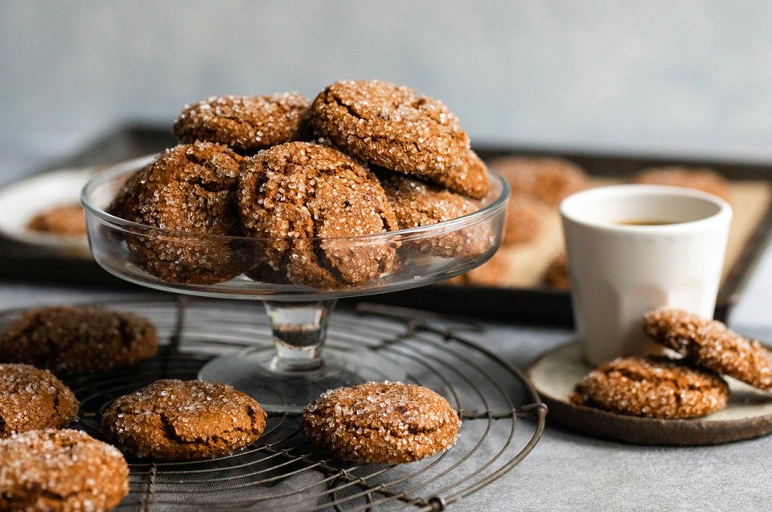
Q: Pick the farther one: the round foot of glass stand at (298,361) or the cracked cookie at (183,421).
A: It's the round foot of glass stand.
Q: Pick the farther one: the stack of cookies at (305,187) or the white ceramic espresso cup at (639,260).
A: It's the white ceramic espresso cup.
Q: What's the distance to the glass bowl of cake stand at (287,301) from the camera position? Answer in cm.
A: Close to 65.4 cm.
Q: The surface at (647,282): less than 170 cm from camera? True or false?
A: True.
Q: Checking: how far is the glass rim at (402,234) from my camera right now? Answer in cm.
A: About 58.4 cm from the camera.
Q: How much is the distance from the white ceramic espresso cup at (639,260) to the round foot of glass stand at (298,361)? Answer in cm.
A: ~16.6 cm
